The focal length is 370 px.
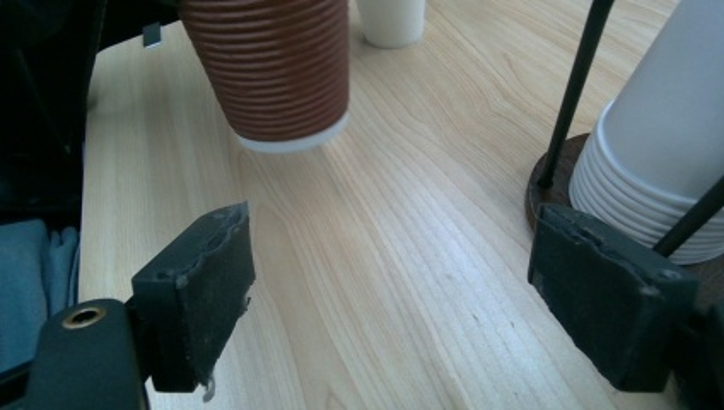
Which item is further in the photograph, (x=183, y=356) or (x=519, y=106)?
(x=519, y=106)

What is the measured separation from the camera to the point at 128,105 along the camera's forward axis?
0.347 metres

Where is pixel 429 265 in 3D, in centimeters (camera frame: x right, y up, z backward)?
(3.8, -3.3, -20.6)

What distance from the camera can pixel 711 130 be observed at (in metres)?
0.123

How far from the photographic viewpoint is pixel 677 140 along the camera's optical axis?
133mm

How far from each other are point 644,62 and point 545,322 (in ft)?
0.392

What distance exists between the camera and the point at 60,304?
22.6 centimetres

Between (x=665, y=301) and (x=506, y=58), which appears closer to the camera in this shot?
(x=665, y=301)

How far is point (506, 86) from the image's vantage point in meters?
0.279

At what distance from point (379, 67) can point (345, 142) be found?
3.53 inches

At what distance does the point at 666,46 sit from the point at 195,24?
0.569 ft

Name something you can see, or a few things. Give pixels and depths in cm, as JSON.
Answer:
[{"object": "held brown cup", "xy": [268, 69], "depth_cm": 15.1}]

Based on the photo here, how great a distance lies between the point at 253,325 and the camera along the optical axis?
202 millimetres

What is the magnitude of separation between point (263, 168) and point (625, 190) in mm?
216

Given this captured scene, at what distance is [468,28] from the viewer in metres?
0.331

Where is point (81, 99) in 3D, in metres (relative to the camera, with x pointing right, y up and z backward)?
(-0.254, 0.096, -0.334)

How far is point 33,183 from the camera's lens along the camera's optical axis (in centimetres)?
31.4

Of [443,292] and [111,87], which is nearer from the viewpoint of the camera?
[443,292]
